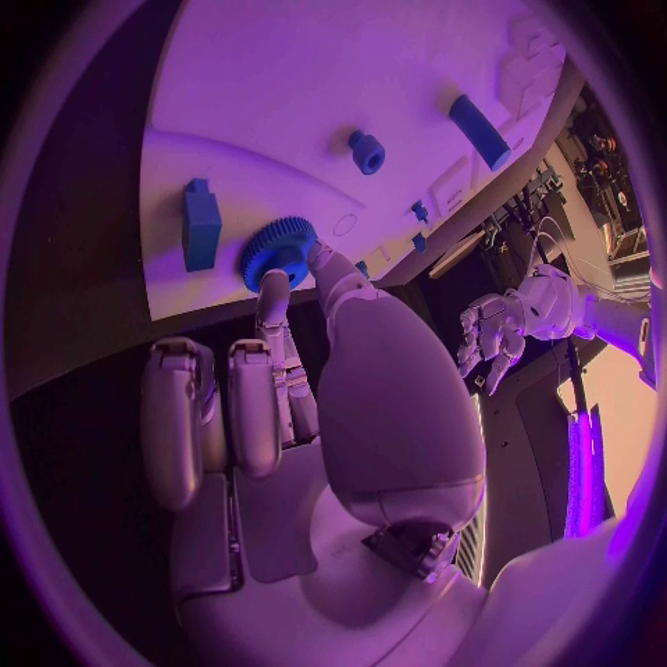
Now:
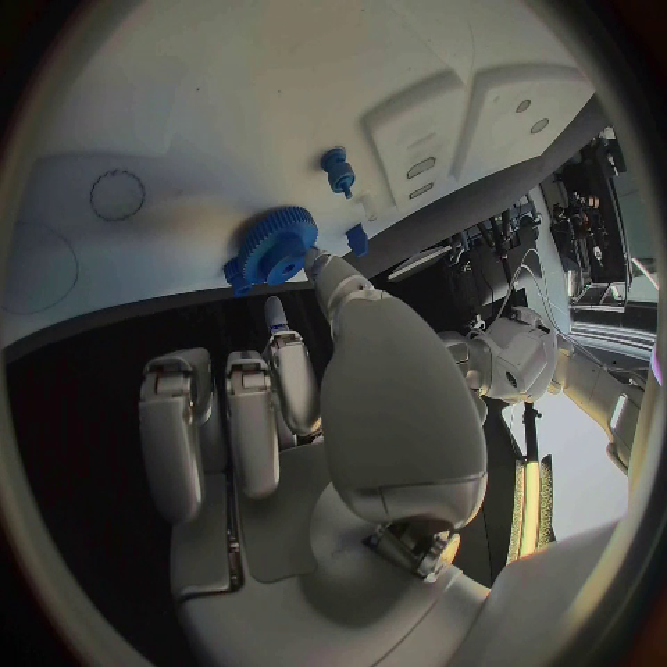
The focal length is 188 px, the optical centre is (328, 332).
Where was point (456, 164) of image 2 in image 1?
[472, 184]
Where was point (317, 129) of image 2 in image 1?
[414, 195]
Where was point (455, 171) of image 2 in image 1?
[472, 187]
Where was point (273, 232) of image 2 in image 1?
moved
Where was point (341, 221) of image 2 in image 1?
[411, 232]
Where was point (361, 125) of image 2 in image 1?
[429, 188]
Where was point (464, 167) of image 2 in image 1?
[477, 183]
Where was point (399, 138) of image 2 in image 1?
[444, 189]
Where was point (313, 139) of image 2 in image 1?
[411, 198]
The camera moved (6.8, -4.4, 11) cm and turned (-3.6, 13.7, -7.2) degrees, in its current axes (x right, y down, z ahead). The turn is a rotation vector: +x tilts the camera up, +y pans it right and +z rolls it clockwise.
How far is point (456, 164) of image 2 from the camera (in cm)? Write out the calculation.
Same point in image 1: (472, 184)
Lens distortion: too large to triangulate
Depth by eye ≈ 11.1 cm
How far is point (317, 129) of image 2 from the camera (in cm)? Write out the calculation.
Same point in image 1: (414, 195)
Lens distortion: too large to triangulate
Depth by eye ≈ 6.4 cm
